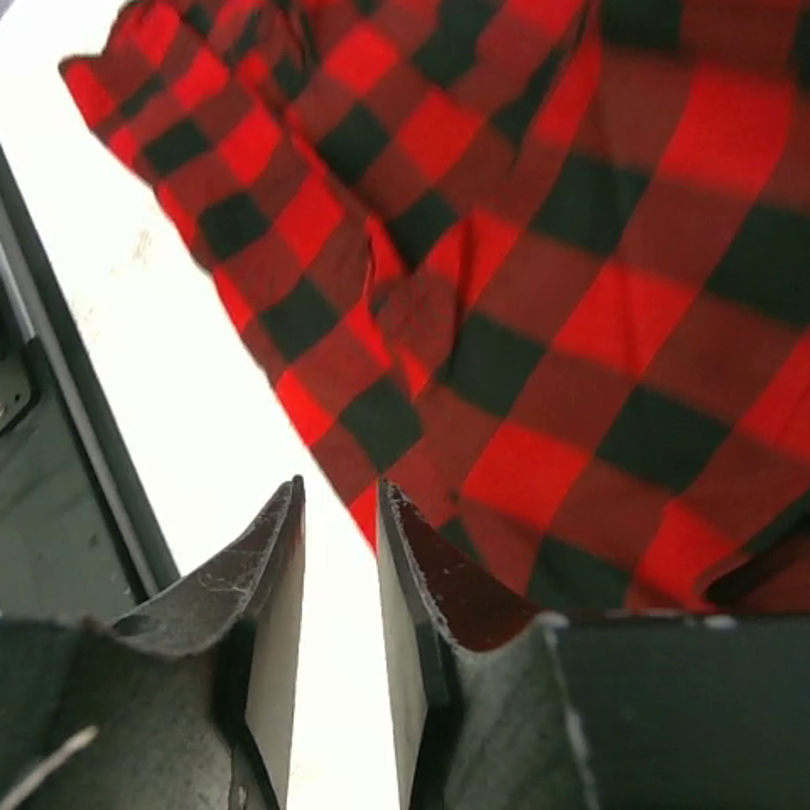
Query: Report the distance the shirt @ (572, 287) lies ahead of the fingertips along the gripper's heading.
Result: Around 13.6 centimetres forward.
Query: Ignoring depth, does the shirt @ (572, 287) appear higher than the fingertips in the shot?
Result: Yes.
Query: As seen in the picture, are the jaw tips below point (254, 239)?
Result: Yes.
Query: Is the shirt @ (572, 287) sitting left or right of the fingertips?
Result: It's right for the shirt @ (572, 287).
